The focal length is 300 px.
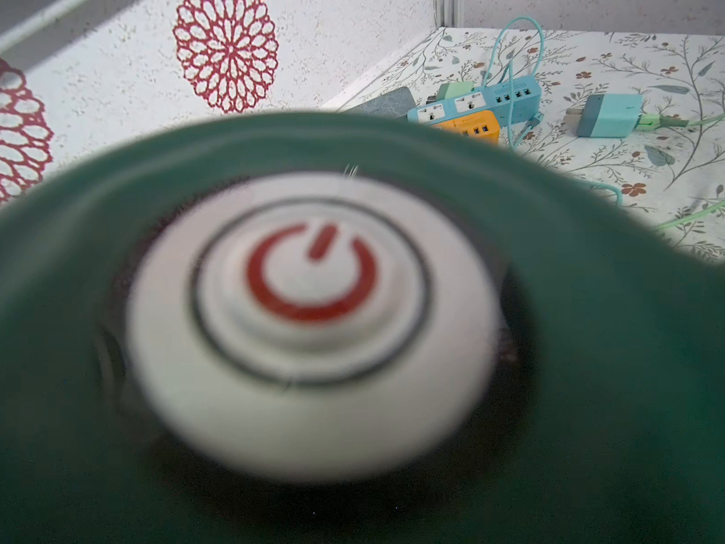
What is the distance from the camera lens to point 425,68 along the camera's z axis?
555 mm

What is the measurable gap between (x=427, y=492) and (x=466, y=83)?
50.1 centimetres

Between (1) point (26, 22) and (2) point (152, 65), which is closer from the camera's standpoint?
(1) point (26, 22)

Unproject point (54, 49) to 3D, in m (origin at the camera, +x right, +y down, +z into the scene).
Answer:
(-0.362, -0.247, 0.305)

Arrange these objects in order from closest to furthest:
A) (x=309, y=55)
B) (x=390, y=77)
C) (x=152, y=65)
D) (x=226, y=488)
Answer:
1. (x=226, y=488)
2. (x=152, y=65)
3. (x=309, y=55)
4. (x=390, y=77)

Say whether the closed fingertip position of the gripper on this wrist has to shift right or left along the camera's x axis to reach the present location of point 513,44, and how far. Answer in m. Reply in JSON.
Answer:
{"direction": "right", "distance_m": 0.248}

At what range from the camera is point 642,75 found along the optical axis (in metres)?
0.408

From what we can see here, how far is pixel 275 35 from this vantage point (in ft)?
1.544

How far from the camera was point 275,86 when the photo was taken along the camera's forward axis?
1.665 feet

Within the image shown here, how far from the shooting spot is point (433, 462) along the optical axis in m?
0.098

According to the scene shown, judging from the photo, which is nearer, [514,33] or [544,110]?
[544,110]

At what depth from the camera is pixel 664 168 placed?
1.096 feet

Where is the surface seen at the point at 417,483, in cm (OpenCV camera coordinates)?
(1.3, 4.9, 7.8)

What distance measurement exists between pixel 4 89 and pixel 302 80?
1.343ft

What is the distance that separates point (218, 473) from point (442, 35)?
2.394 ft

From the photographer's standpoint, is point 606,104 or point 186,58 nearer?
point 606,104

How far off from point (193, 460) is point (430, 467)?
0.221ft

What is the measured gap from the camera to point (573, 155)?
36.8cm

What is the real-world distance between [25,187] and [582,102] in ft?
2.336

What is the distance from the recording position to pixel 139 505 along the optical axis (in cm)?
7.8

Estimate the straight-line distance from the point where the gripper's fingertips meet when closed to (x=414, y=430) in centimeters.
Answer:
3.2

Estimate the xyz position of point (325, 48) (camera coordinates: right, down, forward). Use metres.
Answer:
(-0.070, -0.376, 0.540)

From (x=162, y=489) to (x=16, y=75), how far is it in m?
0.484

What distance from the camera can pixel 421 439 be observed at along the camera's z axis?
101 millimetres

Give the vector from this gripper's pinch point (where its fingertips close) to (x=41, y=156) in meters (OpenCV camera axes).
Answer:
(-0.401, -0.191, 0.240)

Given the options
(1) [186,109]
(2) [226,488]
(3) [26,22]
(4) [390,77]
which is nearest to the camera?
(2) [226,488]
